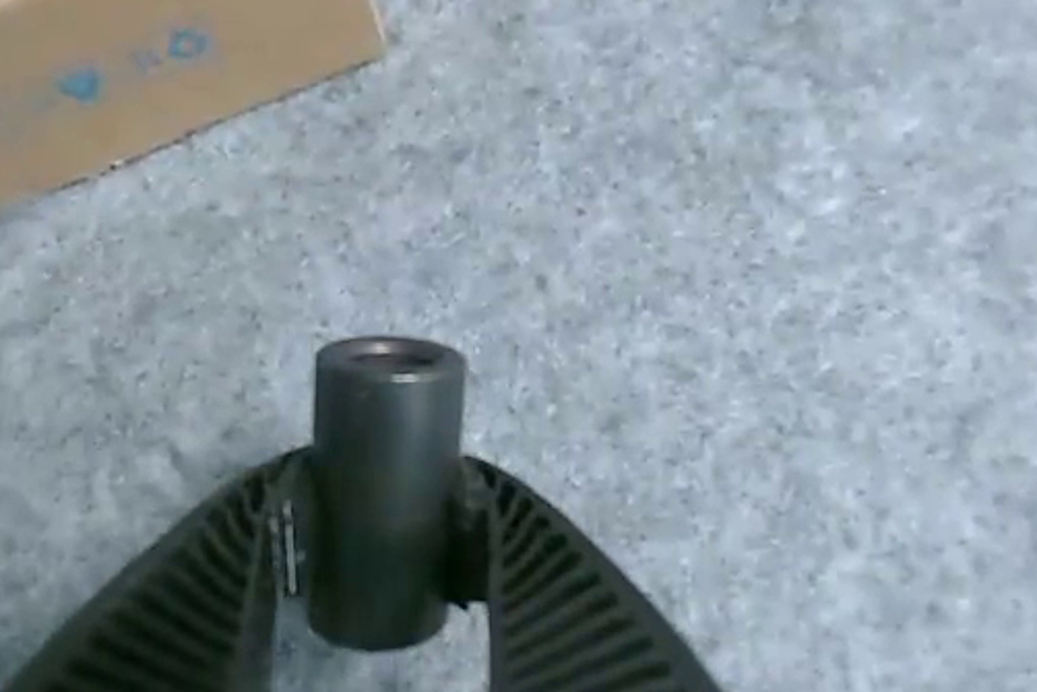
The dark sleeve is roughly 1.9 centimeters across.
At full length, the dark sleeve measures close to 4.0 centimeters.
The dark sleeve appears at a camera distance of 11.5 centimeters.
